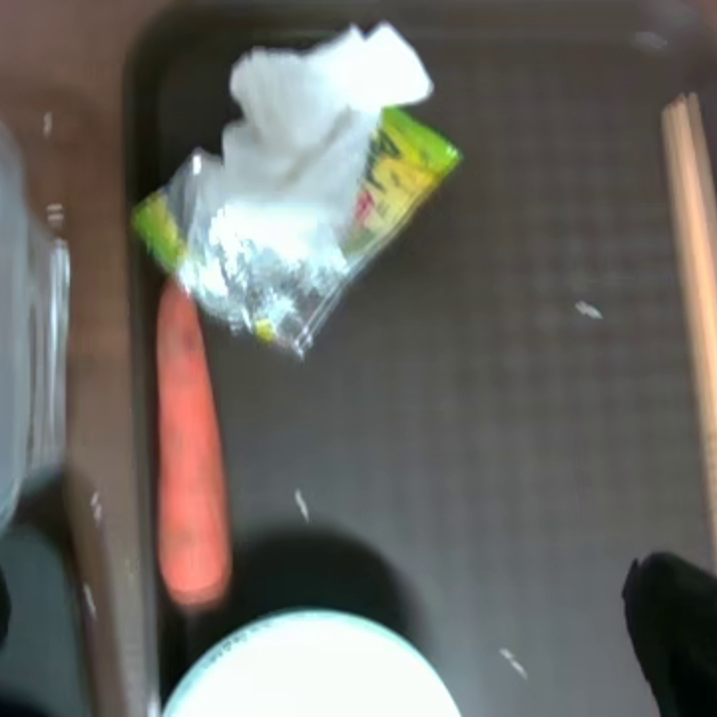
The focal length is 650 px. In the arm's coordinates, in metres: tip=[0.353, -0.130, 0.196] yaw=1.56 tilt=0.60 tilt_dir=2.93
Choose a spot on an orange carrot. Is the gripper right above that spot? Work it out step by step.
Orange carrot: pixel (186, 469)
Where the gripper would land: (258, 490)
Error right in the image ≈ -0.031 m
Error up in the image ≈ 0.011 m
Image right, in the arm's axes = (cos(yaw), sin(yaw)) = (cos(1.56), sin(1.56)) = (0.011, 1.000)
Image up, in the arm's axes = (-sin(yaw), cos(yaw)) = (-1.000, 0.011)
Move = error right * image right + error up * image up = -0.031 * (0.011, 1.000) + 0.011 * (-1.000, 0.011) = (-0.011, -0.031) m
Target = tip + move = (0.353, -0.130) + (-0.011, -0.031) = (0.342, -0.161) m
Length of the move = sqrt((-0.011)^2 + (-0.031)^2) = 0.033 m
Lined up (within 0.02 m)? 0.033 >= 0.02, so no
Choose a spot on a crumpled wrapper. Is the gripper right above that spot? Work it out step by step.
Crumpled wrapper: pixel (299, 220)
Where the gripper would land: (258, 490)
Error right in the image ≈ 0.014 m
Error up in the image ≈ 0.117 m
Image right, in the arm's axes = (cos(yaw), sin(yaw)) = (cos(1.56), sin(1.56)) = (0.011, 1.000)
Image up, in the arm's axes = (-sin(yaw), cos(yaw)) = (-1.000, 0.011)
Move = error right * image right + error up * image up = 0.014 * (0.011, 1.000) + 0.117 * (-1.000, 0.011) = (-0.117, 0.015) m
Target = tip + move = (0.353, -0.130) + (-0.117, 0.015) = (0.236, -0.115) m
Length of the move = sqrt((-0.117)^2 + 0.015^2) = 0.118 m
Lined up (within 0.02 m)? 0.118 >= 0.02, so no
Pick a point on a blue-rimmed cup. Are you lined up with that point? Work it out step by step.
Blue-rimmed cup: pixel (307, 676)
Where the gripper would land: (258, 490)
Error right in the image ≈ 0.020 m
Error up in the image ≈ -0.070 m
Image right, in the arm's axes = (cos(yaw), sin(yaw)) = (cos(1.56), sin(1.56)) = (0.011, 1.000)
Image up, in the arm's axes = (-sin(yaw), cos(yaw)) = (-1.000, 0.011)
Move = error right * image right + error up * image up = 0.020 * (0.011, 1.000) + (-0.070) * (-1.000, 0.011) = (0.070, 0.019) m
Target = tip + move = (0.353, -0.130) + (0.070, 0.019) = (0.423, -0.111) m
Length of the move = sqrt(0.070^2 + 0.019^2) = 0.073 m
Lined up (within 0.02 m)? 0.073 >= 0.02, so no
